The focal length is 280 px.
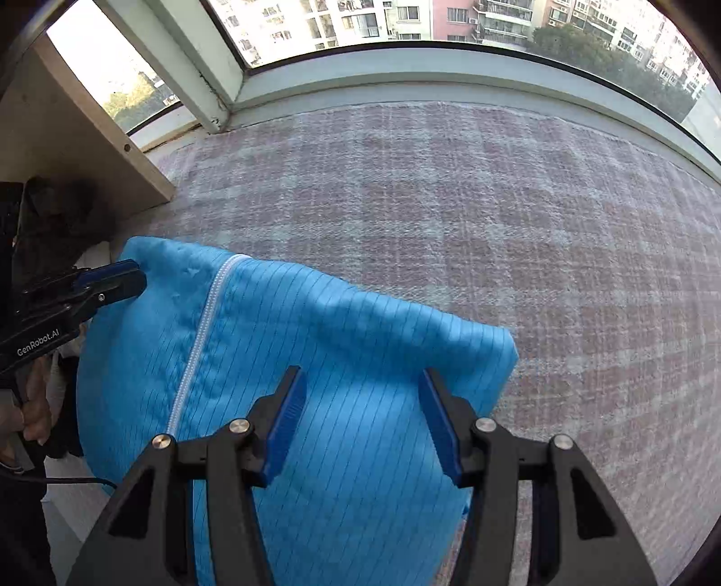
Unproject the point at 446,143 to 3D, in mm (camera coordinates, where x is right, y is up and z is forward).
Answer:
(58, 108, 160)

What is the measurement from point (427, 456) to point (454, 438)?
0.046 meters

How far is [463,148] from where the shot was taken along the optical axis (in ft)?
0.515

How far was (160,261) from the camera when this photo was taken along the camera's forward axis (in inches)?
5.95

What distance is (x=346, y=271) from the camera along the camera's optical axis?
0.499ft

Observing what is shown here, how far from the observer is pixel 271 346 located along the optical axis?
0.131 m

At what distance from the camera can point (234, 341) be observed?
13.4 centimetres

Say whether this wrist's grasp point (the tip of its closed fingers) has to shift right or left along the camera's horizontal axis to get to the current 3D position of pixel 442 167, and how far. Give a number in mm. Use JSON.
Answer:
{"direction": "right", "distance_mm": 51}

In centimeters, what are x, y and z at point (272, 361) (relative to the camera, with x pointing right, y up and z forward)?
(-4.3, -2.9, 13.0)

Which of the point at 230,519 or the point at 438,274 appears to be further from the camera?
the point at 438,274

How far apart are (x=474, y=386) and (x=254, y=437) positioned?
0.308 ft

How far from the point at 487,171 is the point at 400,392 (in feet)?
0.472

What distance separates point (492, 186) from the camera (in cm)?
14.9

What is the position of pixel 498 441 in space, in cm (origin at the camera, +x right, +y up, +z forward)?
(4.0, -4.1, 6.7)

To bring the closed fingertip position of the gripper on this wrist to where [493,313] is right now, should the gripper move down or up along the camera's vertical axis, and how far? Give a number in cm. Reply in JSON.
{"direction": "up", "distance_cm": 3.1}

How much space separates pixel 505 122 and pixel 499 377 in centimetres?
18.3

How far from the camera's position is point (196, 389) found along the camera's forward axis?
128 millimetres

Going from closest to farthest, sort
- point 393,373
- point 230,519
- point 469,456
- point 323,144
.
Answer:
point 230,519 < point 469,456 < point 393,373 < point 323,144

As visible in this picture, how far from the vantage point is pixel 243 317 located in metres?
0.134

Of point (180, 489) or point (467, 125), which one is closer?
point (180, 489)

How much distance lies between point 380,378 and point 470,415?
0.050m

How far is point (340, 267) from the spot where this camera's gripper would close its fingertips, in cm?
6.2

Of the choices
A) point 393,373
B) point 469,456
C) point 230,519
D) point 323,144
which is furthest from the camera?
point 323,144

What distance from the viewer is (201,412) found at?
0.406 feet

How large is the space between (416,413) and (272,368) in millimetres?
72

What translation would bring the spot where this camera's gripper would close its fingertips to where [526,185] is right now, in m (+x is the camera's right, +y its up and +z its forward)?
(0.107, 0.112, 0.017)

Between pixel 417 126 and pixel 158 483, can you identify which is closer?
pixel 158 483
